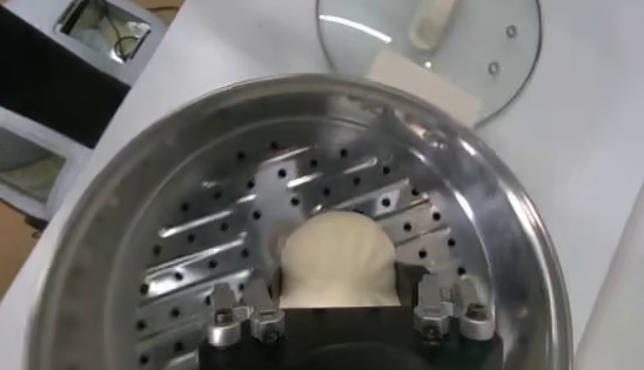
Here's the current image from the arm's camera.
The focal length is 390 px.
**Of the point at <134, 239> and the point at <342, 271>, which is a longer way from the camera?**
the point at <134, 239>

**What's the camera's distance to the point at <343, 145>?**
0.297 m

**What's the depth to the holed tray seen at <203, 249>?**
0.280 m

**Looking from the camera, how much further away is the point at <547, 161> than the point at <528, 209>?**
0.233 m

